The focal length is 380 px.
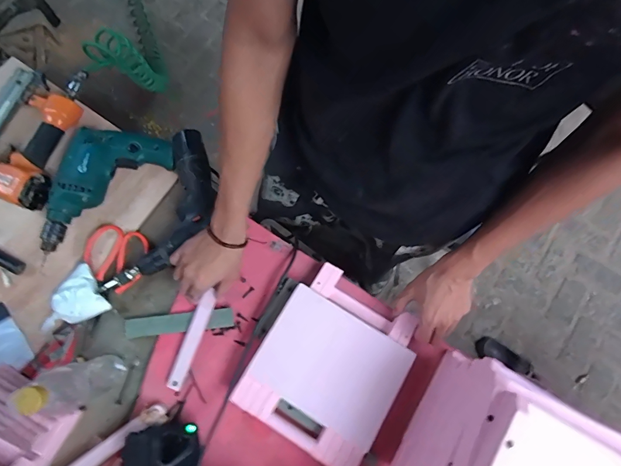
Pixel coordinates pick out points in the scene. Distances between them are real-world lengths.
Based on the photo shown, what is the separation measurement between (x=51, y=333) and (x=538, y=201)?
0.698 m

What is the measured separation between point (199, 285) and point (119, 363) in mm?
187

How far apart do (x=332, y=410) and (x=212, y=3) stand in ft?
5.248

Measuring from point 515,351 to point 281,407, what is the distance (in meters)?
1.028

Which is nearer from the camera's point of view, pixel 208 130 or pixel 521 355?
pixel 521 355

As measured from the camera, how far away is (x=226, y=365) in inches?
23.15

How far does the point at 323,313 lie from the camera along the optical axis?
0.592 metres

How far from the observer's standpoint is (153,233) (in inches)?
25.24

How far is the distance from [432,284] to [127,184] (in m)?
0.517

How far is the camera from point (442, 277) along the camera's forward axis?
534 mm

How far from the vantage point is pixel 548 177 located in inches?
16.43

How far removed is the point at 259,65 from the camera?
38.5cm

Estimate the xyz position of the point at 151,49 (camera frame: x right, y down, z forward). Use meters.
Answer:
(-0.626, -0.720, 1.459)

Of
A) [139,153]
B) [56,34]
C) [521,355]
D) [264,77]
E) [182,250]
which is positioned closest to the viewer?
[264,77]

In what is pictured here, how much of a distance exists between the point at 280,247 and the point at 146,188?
0.252 m

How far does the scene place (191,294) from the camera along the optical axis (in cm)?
54.6

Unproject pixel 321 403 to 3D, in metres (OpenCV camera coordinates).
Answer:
(0.016, 0.253, 0.560)

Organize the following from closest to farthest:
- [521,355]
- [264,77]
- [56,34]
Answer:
[264,77]
[521,355]
[56,34]

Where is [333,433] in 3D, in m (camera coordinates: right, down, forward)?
(0.032, 0.290, 0.546)

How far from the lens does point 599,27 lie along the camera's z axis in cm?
21.1

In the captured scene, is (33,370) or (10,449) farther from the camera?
(33,370)

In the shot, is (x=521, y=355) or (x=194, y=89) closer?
(x=521, y=355)

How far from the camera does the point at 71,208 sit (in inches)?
22.86
